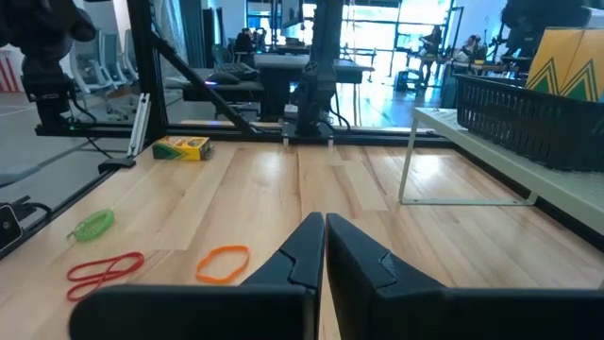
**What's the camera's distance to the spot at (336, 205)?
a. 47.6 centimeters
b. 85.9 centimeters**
a. 47.6 centimeters

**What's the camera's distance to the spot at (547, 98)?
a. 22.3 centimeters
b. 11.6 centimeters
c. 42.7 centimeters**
a. 22.3 centimeters

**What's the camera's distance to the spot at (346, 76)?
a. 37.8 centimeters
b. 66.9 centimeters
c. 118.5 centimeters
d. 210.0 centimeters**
c. 118.5 centimeters

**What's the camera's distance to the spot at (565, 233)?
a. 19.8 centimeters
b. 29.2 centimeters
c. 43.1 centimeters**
c. 43.1 centimeters

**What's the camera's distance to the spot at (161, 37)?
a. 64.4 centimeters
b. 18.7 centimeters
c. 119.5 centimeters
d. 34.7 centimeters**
a. 64.4 centimeters

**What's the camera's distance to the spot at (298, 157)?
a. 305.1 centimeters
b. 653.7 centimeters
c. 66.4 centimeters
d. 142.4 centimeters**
c. 66.4 centimeters

